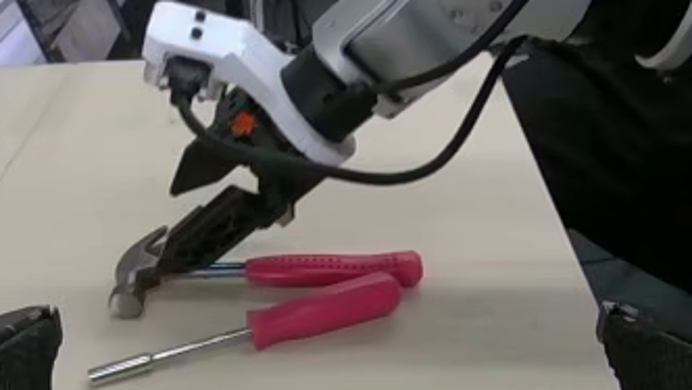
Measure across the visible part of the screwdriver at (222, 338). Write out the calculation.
Physical span ≈ 17.3 cm
Edges: (87, 378), (400, 288)
Span in the image = sqrt((400 - 87)^2 + (378 - 288)^2) = 326 px
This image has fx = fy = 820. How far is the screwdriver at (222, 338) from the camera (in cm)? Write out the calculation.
Distance = focal length * physical span / span in the image = 820 * 17.3 / 326 = 43.5 cm
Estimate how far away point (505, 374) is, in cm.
41.2
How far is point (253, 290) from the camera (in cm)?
48.6
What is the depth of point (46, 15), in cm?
108.6
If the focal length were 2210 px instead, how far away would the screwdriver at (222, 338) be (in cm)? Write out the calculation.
Distance = focal length * physical span / span in the image = 2210 * 17.3 / 326 = 117.3 cm
